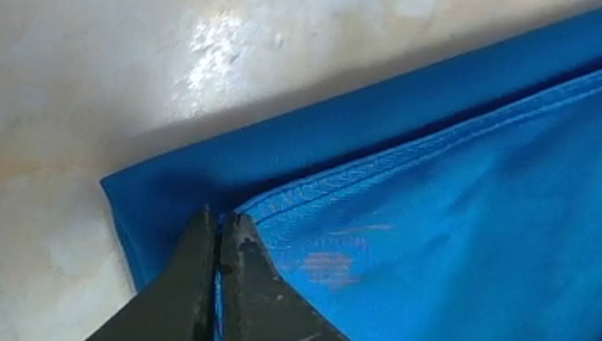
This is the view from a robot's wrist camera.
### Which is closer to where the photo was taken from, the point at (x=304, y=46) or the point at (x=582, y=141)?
point at (x=304, y=46)

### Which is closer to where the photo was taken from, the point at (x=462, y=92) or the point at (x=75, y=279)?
point at (x=75, y=279)

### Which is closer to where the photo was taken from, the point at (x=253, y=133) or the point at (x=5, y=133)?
point at (x=5, y=133)

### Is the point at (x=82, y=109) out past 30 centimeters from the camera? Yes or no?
no

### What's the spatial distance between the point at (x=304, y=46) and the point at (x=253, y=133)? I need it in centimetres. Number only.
2.2

